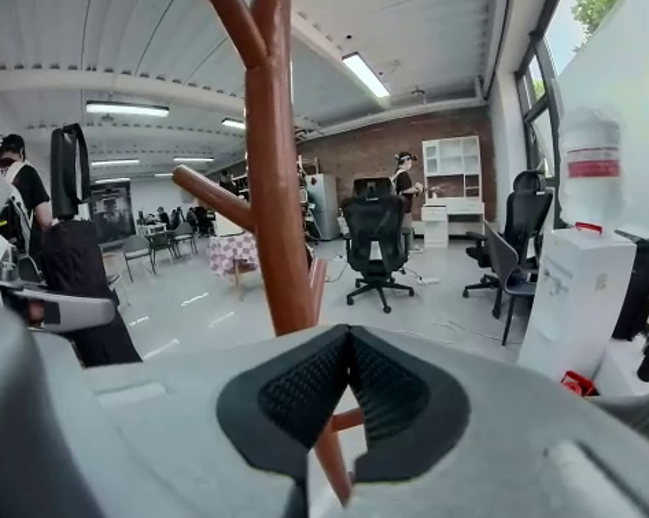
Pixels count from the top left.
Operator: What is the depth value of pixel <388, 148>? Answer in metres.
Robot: 3.576 m.
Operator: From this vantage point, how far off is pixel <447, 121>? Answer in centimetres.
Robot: 279.1 cm.
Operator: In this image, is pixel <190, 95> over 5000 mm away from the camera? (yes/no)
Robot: No.
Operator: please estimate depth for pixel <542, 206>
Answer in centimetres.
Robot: 97.8 cm.
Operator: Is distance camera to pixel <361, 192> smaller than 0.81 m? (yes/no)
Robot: No.
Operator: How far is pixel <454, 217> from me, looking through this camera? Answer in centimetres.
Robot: 313.7 cm.
